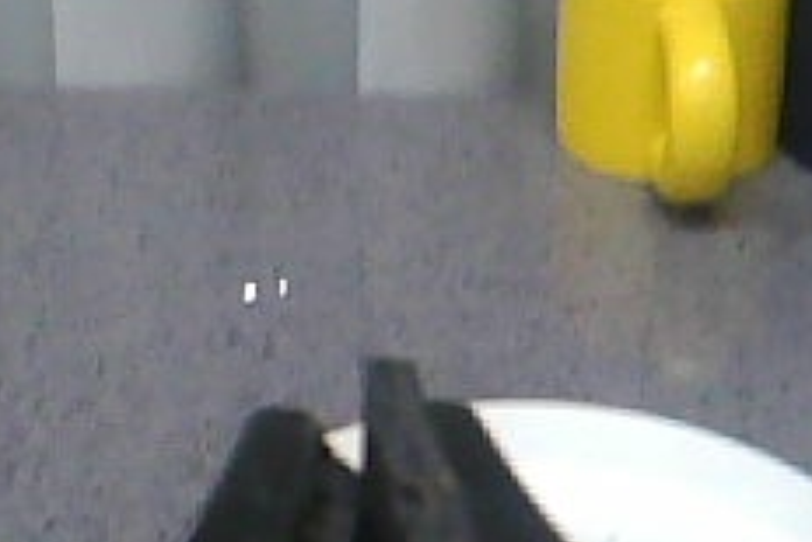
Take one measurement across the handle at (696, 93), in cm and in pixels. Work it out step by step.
Actual span ≈ 7.2 cm
Edge pixels: (692, 205), (701, 2)
Apparent span = √((701 - 692)² + (205 - 2)²) = 203 px
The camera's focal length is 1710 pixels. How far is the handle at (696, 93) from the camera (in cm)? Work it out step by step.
Depth = focal length · actual span / apparent span = 1710 · 7.2 / 203 = 60.7 cm
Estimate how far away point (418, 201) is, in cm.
64.7
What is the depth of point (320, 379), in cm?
53.3
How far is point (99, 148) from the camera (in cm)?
70.0
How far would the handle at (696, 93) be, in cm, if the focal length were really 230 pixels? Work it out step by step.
Depth = focal length · actual span / apparent span = 230 · 7.2 / 203 = 8.2 cm
